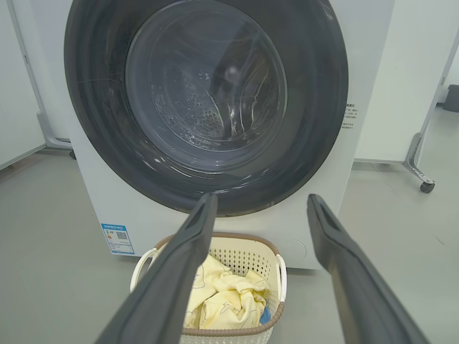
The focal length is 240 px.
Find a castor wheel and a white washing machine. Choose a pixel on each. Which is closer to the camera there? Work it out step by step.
Castor wheel: pixel (426, 187), depth ≈ 106.5 cm
White washing machine: pixel (213, 89), depth ≈ 45.4 cm
Compare the depths: 45.4 < 106.5
Answer: white washing machine
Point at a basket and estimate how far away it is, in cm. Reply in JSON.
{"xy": [245, 252], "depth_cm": 57.9}
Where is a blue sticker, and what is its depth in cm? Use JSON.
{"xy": [115, 233], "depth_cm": 59.0}
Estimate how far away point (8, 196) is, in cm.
87.6
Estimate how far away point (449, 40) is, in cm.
94.3
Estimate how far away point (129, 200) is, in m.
0.538
